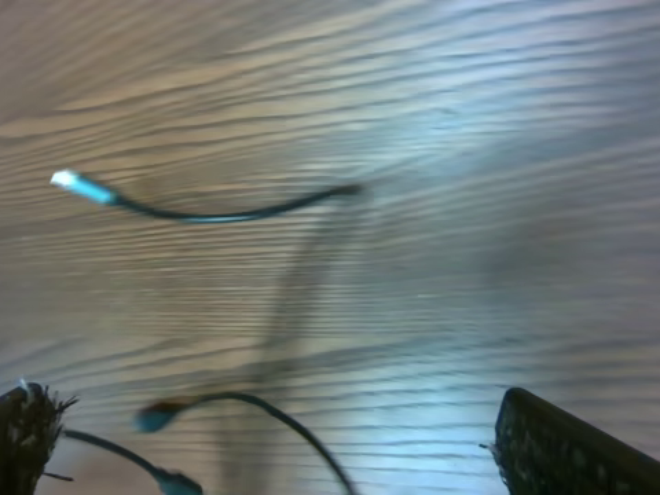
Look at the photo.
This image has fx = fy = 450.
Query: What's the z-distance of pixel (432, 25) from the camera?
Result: 20.6 centimetres or so.
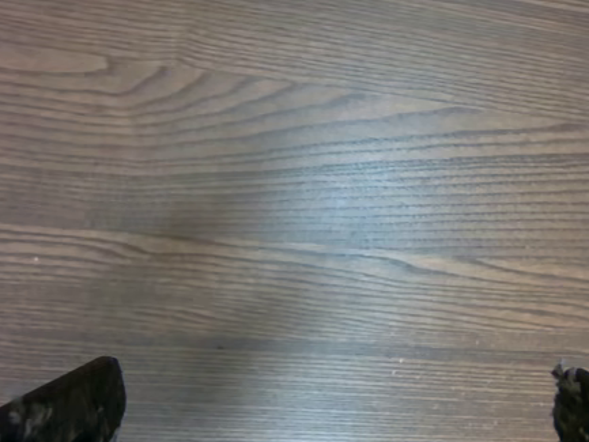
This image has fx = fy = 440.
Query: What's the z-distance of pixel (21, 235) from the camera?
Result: 33.1 centimetres or so.
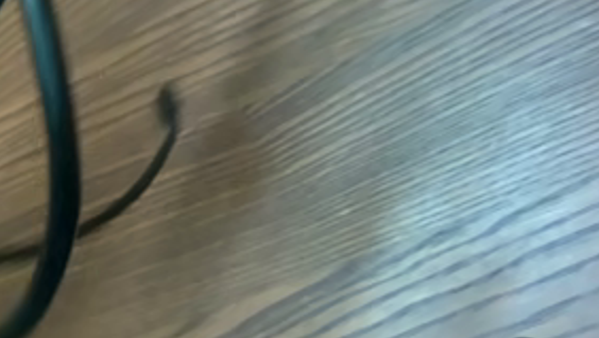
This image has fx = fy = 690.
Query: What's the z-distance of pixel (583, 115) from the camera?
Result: 30.4 centimetres or so.
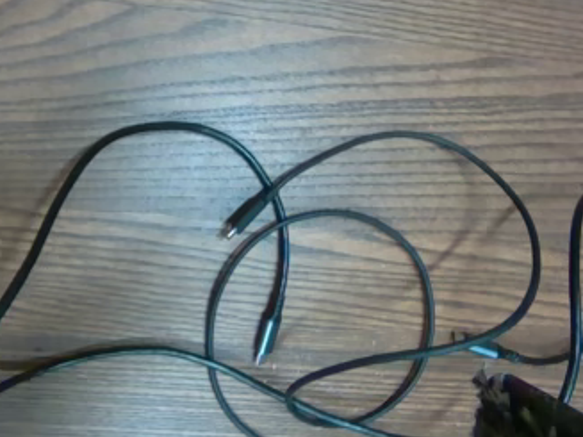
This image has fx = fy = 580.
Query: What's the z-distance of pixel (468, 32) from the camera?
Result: 38.7 centimetres or so.
